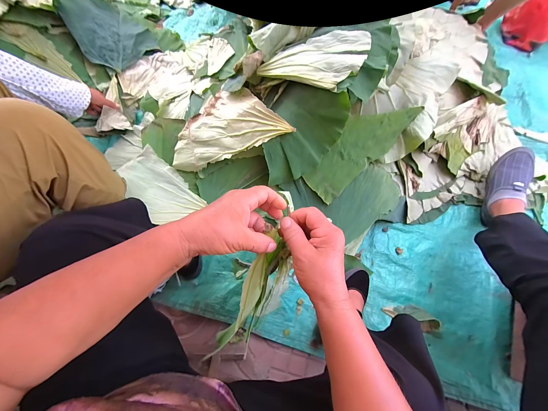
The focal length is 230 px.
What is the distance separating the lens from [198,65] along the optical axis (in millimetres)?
876

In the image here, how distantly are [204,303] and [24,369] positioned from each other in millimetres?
532

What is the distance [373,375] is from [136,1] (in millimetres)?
1680

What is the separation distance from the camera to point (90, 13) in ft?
3.045

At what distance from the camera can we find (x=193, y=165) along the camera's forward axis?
2.495 feet

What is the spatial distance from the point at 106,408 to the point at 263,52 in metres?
0.773

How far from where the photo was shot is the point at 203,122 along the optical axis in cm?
75.8

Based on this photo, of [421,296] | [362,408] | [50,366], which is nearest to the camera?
[50,366]

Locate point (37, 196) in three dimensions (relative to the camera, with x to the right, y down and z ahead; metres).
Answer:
(-0.438, -0.016, 0.428)

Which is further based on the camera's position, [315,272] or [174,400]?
[174,400]

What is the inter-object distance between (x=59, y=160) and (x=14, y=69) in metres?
0.454

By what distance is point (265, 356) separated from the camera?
659mm

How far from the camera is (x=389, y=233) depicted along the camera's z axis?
77.6 centimetres

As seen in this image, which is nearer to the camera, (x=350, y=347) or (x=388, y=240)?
(x=350, y=347)

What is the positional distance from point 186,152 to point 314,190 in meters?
0.437

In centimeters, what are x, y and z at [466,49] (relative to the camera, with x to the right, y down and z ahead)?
(65.3, -52.8, 78.1)

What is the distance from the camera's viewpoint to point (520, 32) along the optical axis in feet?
3.515

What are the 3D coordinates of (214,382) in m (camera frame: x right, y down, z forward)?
(-0.090, 0.271, 0.353)

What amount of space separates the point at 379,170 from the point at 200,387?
2.317 feet

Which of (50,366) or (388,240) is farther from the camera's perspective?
(388,240)

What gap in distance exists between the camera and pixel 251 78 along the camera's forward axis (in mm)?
707

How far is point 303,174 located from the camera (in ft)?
2.345

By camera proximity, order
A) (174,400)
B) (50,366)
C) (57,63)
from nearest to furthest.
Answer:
(50,366) → (174,400) → (57,63)
